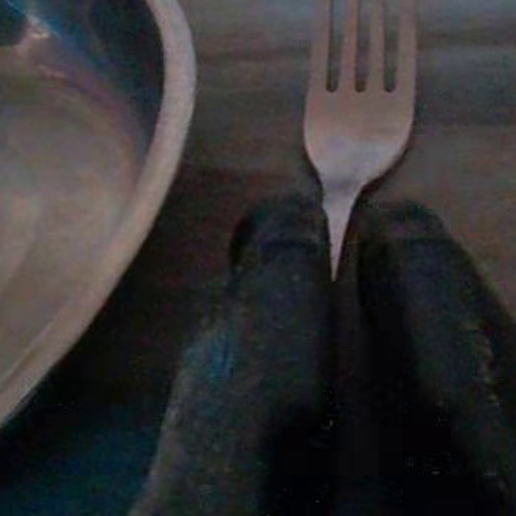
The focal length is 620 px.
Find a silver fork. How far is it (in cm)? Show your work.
Location: (357, 124)
Edge pixels: (311, 79), (414, 88)
Size in pixels = sqrt((414 - 311)**2 + (88 - 79)**2) = 103 px
Real size ~ 2.1 cm
Depth = focal length * real size / size in pixels = 620 * 2.1 / 103 = 12.6 cm
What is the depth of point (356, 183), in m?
0.12
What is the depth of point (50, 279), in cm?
10.9
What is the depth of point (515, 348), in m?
0.07
